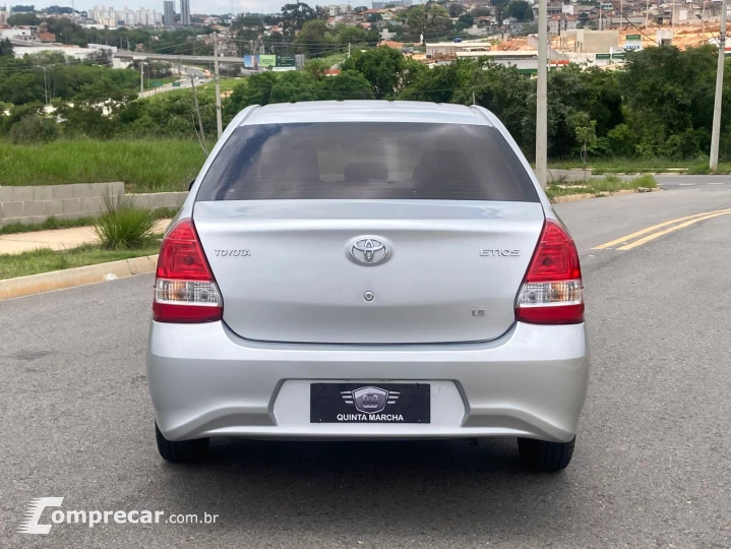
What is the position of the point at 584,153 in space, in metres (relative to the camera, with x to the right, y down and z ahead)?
(11.75, -6.53, 54.53)

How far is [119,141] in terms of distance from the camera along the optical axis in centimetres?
2209

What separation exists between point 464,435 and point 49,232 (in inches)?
473

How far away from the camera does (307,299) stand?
3.96 m

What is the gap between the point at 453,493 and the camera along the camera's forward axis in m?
4.56

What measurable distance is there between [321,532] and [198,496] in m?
0.69

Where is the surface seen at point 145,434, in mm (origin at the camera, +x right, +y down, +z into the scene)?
(-1169, 853, 5402)

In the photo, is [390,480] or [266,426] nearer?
[266,426]

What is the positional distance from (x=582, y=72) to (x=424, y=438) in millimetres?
66651

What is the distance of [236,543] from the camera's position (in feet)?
13.0

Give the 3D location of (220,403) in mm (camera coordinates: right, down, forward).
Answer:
(-567, 501, 3955)

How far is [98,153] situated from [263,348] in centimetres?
1628

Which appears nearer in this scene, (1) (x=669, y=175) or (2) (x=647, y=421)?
(2) (x=647, y=421)

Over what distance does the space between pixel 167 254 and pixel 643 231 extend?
44.7ft

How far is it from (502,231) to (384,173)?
2.47 feet

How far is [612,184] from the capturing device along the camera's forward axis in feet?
103

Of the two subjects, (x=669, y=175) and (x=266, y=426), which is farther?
(x=669, y=175)

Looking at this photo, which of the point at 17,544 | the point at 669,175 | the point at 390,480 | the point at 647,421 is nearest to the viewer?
the point at 17,544

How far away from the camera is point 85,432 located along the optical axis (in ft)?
17.8

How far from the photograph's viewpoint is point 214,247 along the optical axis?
4016 millimetres

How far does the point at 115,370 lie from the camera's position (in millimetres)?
6812

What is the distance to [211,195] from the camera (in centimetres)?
439

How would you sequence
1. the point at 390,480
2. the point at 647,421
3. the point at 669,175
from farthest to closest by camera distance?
the point at 669,175 → the point at 647,421 → the point at 390,480
